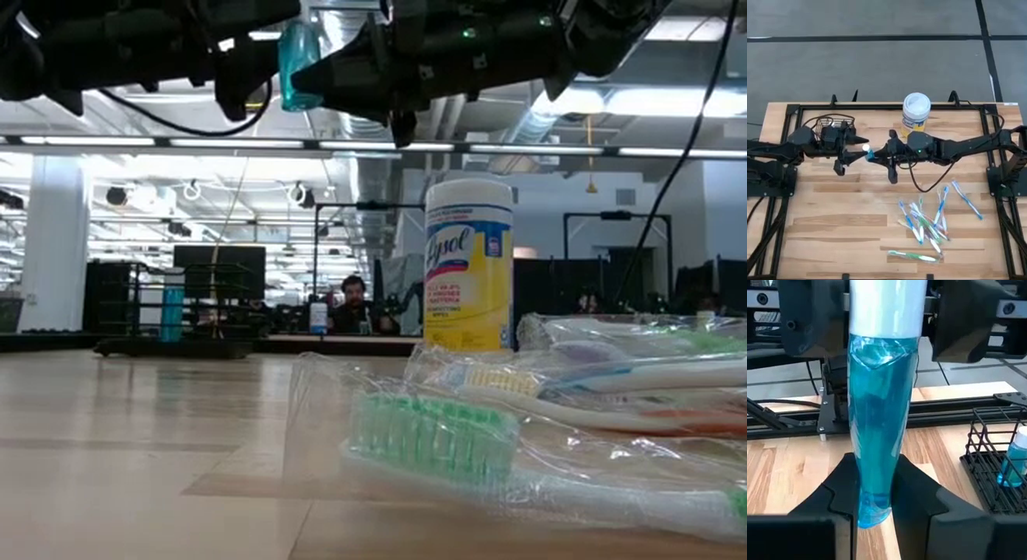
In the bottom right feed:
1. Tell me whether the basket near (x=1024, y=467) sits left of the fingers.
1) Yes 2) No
2) No
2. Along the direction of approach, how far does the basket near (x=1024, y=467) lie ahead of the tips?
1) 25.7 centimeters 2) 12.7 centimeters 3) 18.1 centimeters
3) 18.1 centimeters
